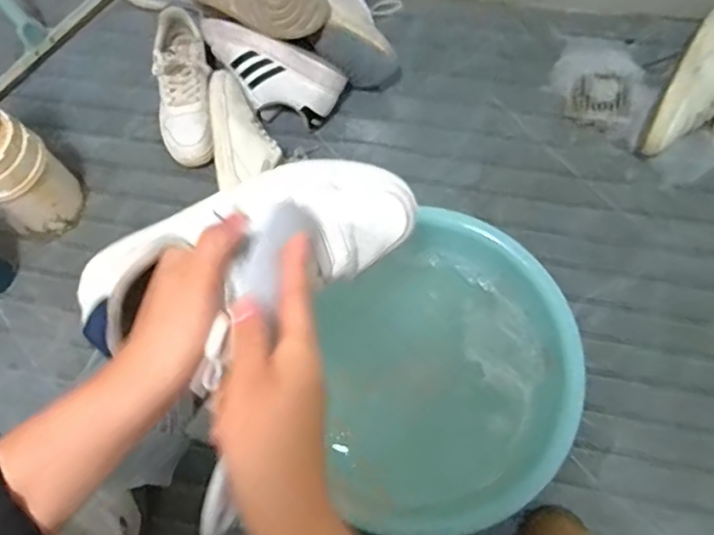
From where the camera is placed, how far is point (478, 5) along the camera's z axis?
3.163 feet

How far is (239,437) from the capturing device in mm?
279

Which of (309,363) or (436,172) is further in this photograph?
(436,172)

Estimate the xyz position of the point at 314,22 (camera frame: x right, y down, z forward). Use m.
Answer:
(-0.066, -0.364, 0.856)

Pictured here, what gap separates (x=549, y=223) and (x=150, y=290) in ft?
2.200

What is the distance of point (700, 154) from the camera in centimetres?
88.1

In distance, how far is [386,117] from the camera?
920 millimetres

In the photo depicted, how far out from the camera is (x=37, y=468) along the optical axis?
0.906 ft

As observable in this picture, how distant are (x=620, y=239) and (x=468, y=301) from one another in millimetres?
254

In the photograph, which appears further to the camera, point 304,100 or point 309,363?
point 304,100

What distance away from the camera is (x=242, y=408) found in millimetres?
286

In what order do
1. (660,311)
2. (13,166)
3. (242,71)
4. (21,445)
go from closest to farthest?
(21,445) → (13,166) → (660,311) → (242,71)

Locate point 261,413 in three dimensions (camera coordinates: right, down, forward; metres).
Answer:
(-0.049, 0.074, 0.285)

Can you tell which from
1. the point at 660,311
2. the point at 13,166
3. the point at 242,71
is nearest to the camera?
the point at 13,166

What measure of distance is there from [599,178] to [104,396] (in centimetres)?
78.3

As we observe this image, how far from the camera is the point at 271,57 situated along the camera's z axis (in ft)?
2.870

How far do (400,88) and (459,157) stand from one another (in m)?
0.153

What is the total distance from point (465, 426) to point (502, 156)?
0.420m

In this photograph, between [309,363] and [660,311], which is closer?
[309,363]

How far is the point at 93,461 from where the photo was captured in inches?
11.61

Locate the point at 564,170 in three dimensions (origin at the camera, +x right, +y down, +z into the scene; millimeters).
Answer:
(307, -144, 884)

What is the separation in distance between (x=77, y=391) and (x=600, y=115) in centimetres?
85.1

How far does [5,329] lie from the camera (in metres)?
0.802
